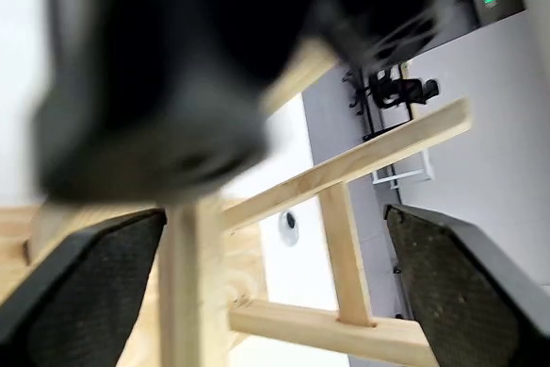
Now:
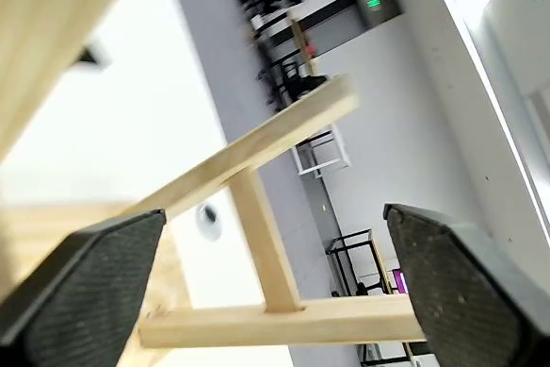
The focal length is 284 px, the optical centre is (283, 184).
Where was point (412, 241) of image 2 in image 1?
on the gripper
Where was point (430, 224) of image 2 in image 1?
on the gripper
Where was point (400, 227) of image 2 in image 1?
on the gripper
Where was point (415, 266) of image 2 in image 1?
on the gripper
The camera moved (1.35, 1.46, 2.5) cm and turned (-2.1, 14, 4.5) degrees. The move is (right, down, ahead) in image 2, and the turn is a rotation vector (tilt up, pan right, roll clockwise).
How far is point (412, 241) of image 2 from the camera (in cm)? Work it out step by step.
Match in image 1: it moves with the camera, so can't triangulate
Depth ≈ 8.3 cm
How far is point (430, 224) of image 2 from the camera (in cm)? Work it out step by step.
Match in image 1: it moves with the camera, so can't triangulate
Depth ≈ 7.3 cm
